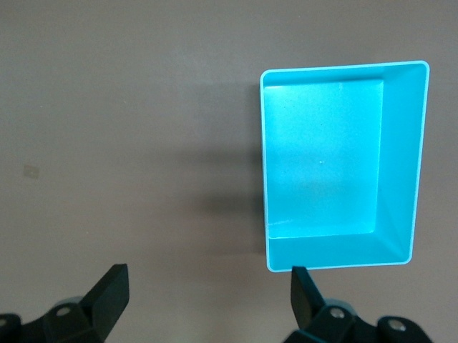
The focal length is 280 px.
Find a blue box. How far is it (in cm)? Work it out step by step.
Position in the image: (401, 172)
Endpoints: (343, 66), (352, 266)
Span in pixels = √((352 - 343)² + (266 - 66)²) = 200 px
Physical span ≈ 31.9 cm
Distance from the camera = focal length × physical span / span in pixels = 280 × 31.9 / 200 = 44.7 cm
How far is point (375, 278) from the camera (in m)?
0.57
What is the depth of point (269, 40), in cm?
47.5
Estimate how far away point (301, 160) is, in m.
0.52
